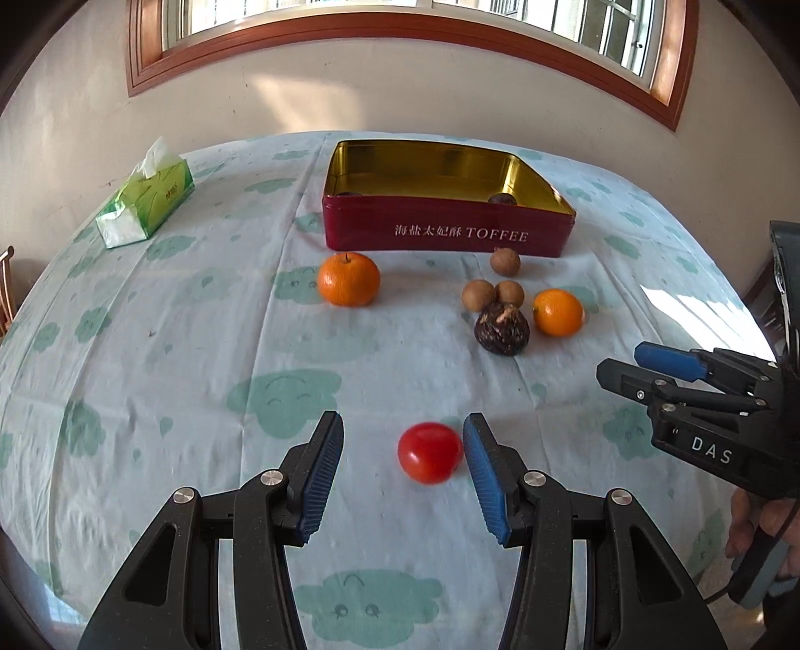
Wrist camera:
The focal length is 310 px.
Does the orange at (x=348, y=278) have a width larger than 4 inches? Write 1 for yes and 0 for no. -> 0
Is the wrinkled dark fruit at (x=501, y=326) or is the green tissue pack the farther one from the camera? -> The green tissue pack.
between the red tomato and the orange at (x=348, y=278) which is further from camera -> The orange.
